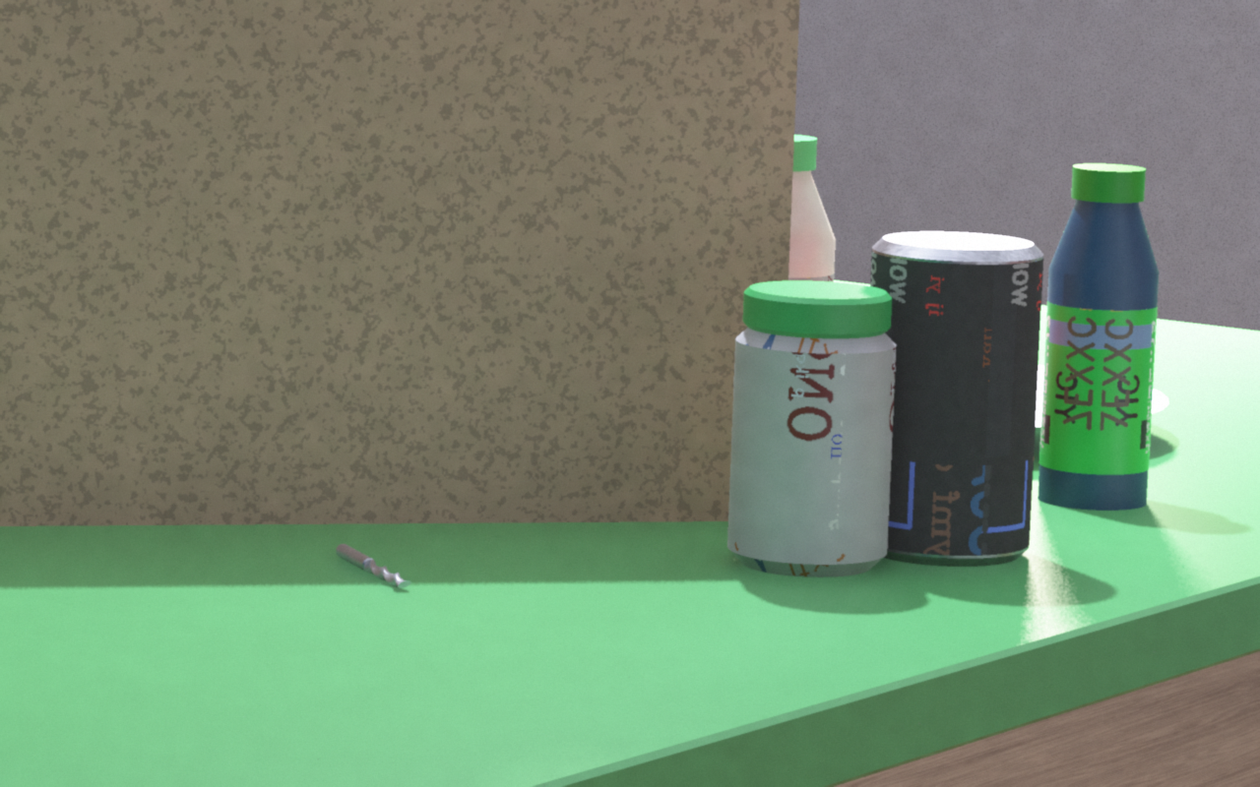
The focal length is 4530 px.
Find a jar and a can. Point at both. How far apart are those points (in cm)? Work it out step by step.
Jar: at (812, 429), depth ≈ 168.6 cm
Can: at (962, 393), depth ≈ 171.8 cm
Gap across the image ≈ 5.9 cm
Depth gap = 171.8 - 168.6 = 3.2 cm
Straight-line distance = sqrt(gap across the image^2 + depth gap^2) = sqrt(5.9^2 + 3.2^2) = 6.7 cm
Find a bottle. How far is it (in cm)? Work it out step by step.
Position in the image: (1100, 347)
Edges: (1091, 510), (1109, 165)
Size in the image = sqrt((1109 - 1091)^2 + (510 - 165)^2) = 345 px
Real size ≈ 14.2 cm
Depth = focal length * real size / size in the image = 4530 * 14.2 / 345 = 186.5 cm
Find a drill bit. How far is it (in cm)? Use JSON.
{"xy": [370, 566], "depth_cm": 167.1}
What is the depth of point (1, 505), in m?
1.744
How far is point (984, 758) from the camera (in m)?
4.897
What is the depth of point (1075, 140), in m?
6.385
